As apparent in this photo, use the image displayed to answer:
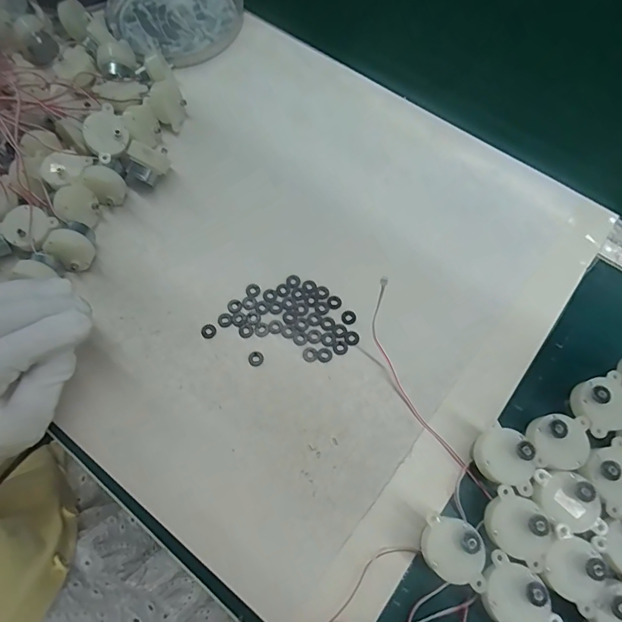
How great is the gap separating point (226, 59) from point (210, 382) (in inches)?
12.05

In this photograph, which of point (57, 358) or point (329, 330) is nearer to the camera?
point (57, 358)

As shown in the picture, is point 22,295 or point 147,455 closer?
point 22,295

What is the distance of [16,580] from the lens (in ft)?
0.697

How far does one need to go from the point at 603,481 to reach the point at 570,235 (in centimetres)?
18.2

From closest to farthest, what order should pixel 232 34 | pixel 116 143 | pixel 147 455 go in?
pixel 147 455, pixel 116 143, pixel 232 34

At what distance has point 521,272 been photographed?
0.316 meters

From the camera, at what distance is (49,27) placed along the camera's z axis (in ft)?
1.222

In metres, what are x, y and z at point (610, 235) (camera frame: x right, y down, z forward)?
(0.230, -0.058, 0.328)

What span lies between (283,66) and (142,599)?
43.9 centimetres

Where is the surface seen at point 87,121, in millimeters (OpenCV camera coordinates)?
(-169, -142, 305)

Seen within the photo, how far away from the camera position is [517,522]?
9.28 inches

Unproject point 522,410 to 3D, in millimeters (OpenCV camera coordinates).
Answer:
(142, 67, 282)

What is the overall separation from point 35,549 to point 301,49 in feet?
1.459

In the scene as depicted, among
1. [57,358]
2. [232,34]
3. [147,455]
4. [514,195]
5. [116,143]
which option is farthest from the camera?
[232,34]

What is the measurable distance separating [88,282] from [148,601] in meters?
0.228

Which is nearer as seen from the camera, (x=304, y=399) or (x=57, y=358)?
(x=57, y=358)

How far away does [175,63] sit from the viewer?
1.243 feet

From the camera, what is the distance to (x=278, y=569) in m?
0.244

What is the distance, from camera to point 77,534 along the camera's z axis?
0.936 feet

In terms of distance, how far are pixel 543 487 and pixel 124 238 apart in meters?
0.338

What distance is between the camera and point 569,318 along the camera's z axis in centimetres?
30.5

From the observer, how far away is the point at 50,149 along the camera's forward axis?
0.312 meters
